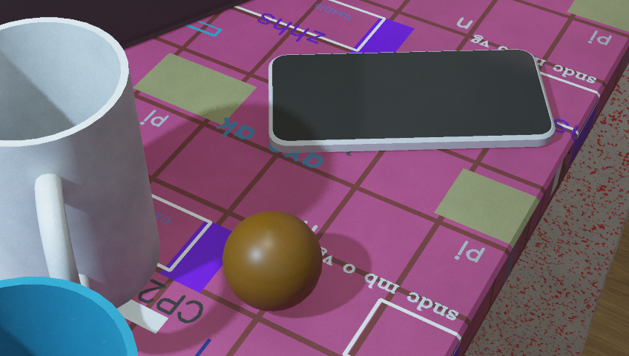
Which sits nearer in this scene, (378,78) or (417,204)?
(417,204)

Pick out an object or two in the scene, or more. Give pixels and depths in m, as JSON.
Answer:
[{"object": "ball", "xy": [272, 260], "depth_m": 0.415}]

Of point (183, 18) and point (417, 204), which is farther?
point (183, 18)

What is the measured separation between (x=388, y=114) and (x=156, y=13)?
0.143 metres

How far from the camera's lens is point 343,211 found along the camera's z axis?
0.483 metres

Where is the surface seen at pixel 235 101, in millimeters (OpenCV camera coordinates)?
(-42, -40, 537)

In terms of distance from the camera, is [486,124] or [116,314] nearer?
[116,314]

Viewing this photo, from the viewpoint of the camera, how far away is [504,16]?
585 mm

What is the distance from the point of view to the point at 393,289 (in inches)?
17.79

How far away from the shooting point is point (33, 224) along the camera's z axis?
15.50 inches

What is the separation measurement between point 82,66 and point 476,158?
0.199m

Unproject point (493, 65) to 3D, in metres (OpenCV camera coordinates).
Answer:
(0.095, -0.060, 0.543)

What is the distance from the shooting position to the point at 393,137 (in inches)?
19.92

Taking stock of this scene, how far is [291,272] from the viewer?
1.366 ft

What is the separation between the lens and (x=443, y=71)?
1.771ft

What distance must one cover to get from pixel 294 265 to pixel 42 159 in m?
0.110

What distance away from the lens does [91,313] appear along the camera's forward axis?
31.8cm

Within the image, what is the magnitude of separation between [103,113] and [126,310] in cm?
10.8
